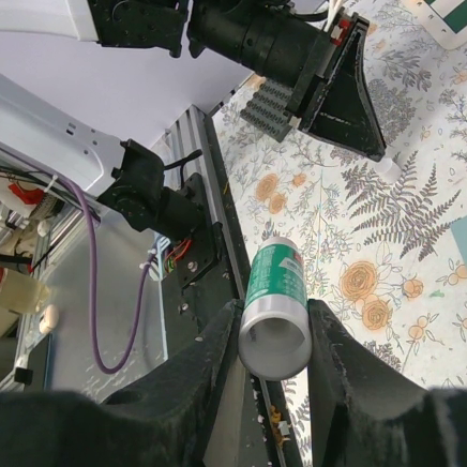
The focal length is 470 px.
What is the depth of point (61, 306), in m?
0.880
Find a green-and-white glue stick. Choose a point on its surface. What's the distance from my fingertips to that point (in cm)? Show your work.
Where the fingertips would meet: at (276, 308), depth ~ 14.9 cm
Green-and-white glue stick: at (274, 312), depth ~ 11.8 cm
Forward = object depth - fingertip depth = 11.8 - 14.9 = -3.1 cm
Right of the fingertips ~ 0.0 cm
Down from the fingertips ~ -0.3 cm
Distance = sqrt(forward**2 + right**2 + down**2) = sqrt((-3.1)**2 + 0.0**2 + (-0.3)**2) = 3.1 cm
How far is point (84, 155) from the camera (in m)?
0.519
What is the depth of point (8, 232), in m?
1.394
